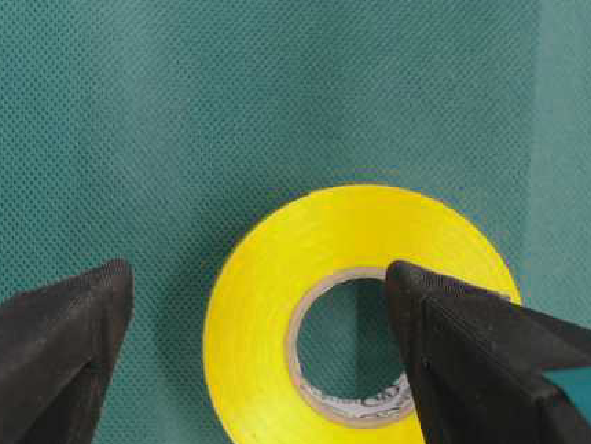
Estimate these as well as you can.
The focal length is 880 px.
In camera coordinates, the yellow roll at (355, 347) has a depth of 22 cm.
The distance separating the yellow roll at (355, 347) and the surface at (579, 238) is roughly 6 cm.
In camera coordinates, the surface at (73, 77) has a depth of 21 cm.
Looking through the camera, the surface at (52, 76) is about 21 cm away.
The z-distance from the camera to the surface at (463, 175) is 23 cm.
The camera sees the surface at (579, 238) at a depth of 23 cm.
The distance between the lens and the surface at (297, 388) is 21 cm.
